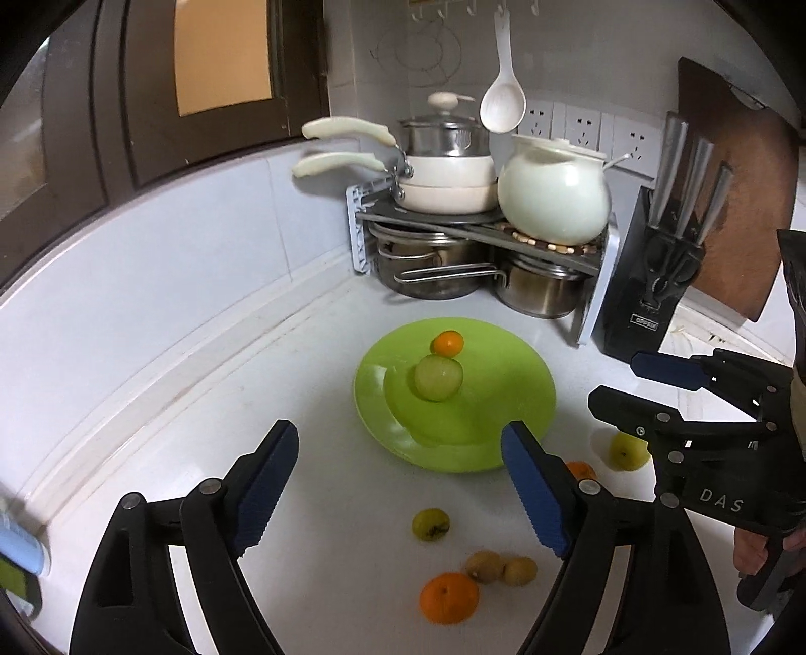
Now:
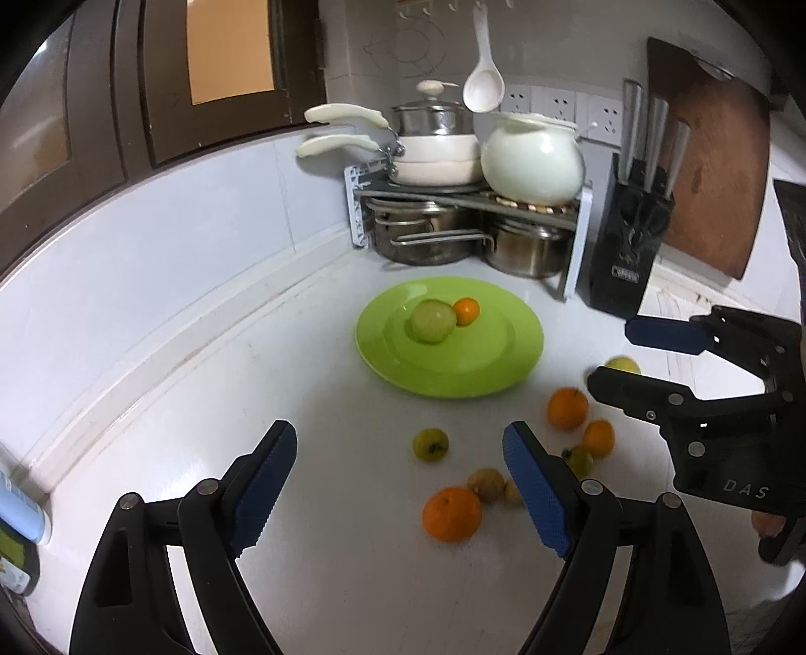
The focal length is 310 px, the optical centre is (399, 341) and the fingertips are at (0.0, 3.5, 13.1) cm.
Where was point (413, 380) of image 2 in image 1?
[414, 447]
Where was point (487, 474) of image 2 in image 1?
[487, 558]
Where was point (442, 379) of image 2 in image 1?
[444, 446]
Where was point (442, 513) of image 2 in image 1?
[439, 601]
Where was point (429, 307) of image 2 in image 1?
[434, 364]
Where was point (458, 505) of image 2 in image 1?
[456, 594]
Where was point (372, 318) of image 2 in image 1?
[372, 368]
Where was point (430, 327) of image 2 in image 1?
[435, 386]
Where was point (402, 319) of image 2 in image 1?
[404, 368]
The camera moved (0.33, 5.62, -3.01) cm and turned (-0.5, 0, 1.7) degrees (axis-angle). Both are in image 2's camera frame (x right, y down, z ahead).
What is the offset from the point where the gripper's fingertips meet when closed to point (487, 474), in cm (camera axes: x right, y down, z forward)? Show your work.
Match in image 1: (487, 558)
Lens distortion: too large to triangulate
Depth by eye ≈ 20.9 cm
Right of the camera ≈ 6.6 cm
Down from the camera ≈ 9.9 cm
Offset = (right, down, depth) − fingertips = (6.6, 9.9, 20.9) − (0.0, 3.5, 13.1) = (6.6, 6.4, 7.8) cm
Between the fingers? no
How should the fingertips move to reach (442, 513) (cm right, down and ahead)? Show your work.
Match in image 1: (439, 601)
Lens distortion: too large to triangulate
Depth by eye ≈ 18.2 cm
Right of the camera ≈ 2.8 cm
Down from the camera ≈ 11.4 cm
Offset = (right, down, depth) − fingertips = (2.8, 11.4, 18.2) − (0.0, 3.5, 13.1) = (2.8, 7.9, 5.1) cm
Between the fingers? no
